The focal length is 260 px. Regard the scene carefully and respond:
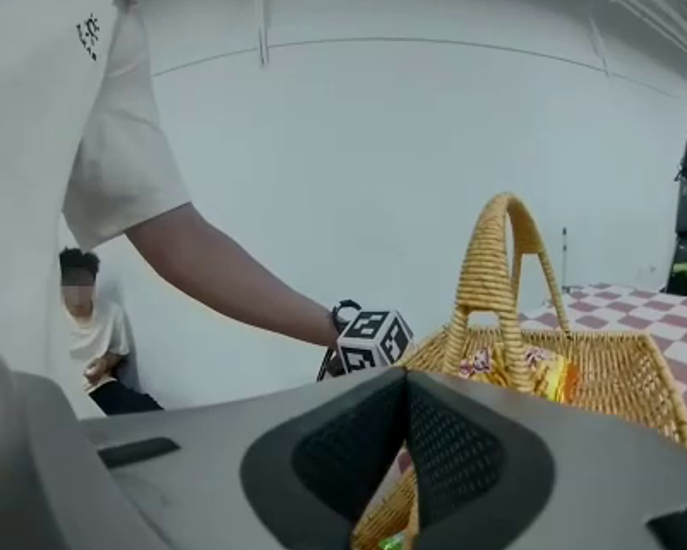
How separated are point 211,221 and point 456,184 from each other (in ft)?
4.032

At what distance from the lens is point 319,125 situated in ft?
3.714

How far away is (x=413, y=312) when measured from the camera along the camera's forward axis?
4.228 feet

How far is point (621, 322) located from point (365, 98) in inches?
53.95

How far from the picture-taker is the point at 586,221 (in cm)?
120.3

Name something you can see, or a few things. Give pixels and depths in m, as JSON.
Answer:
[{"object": "basket", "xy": [619, 372], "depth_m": 0.127}]

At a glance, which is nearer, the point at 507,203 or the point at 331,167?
the point at 507,203

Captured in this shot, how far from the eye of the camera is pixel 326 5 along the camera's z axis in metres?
1.006

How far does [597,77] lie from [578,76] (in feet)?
0.878

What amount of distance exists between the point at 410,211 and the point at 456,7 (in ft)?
4.570

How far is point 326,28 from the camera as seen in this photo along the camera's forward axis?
1.035m

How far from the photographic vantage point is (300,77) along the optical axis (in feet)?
3.578

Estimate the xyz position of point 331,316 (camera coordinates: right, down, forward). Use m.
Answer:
(-0.018, 0.059, 0.379)

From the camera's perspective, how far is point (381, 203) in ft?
3.908

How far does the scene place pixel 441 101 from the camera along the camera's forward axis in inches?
43.20

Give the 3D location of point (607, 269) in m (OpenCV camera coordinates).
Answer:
(1.872, 0.042, 1.263)

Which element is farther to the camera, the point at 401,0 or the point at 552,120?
the point at 552,120
